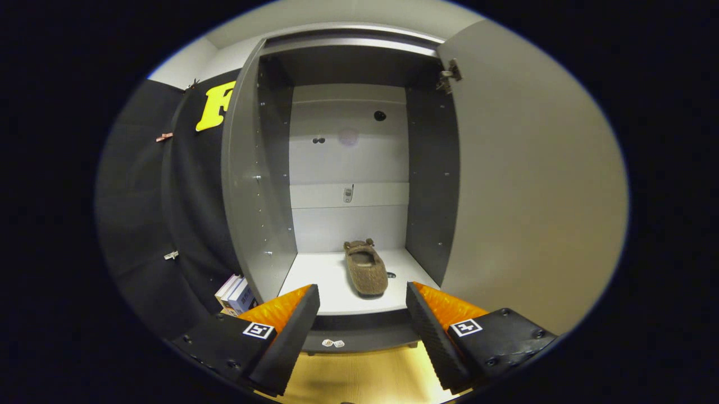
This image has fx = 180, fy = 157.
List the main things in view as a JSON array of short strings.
["open cabinet", "cabinet door", "brown fuzzy shoe", "yellow letter", "black curtain", "books", "gripper fingers with black-and-white markers", "wooden floor"]
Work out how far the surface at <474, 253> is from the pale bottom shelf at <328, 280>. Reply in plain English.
Straight-line distance, the surface at <474, 253> to the pale bottom shelf at <328, 280>: 0.30 m.
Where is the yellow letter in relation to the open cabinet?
To the left of it
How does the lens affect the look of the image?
It is a wide fisheye view, with curved edges and a black border around the scene.
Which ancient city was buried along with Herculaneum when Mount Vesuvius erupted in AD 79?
Pompeii
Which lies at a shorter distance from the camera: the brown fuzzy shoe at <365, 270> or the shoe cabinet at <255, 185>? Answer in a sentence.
Between the shoe cabinet at <255, 185> and the brown fuzzy shoe at <365, 270>, the nearer to the camera turns out to be the shoe cabinet.
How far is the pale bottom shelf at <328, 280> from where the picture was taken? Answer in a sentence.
The camera's distance to the pale bottom shelf at <328, 280> comes out to 0.38 m.
